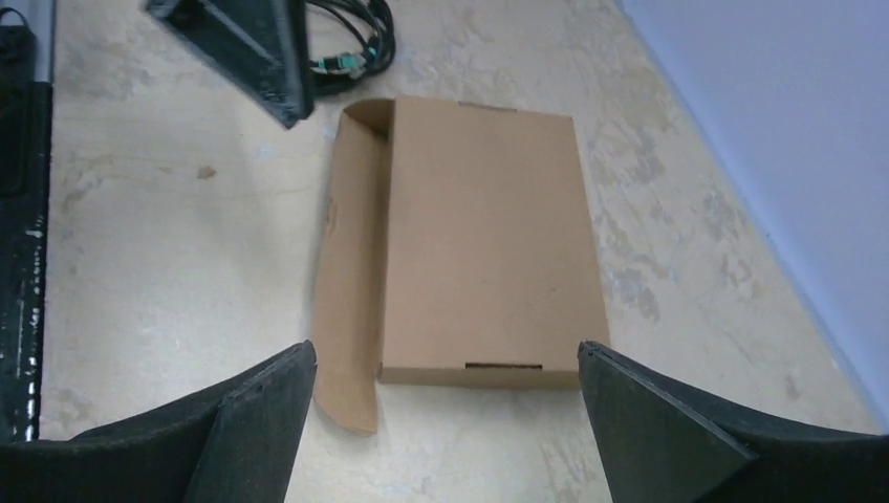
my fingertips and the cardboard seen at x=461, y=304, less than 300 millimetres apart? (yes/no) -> yes
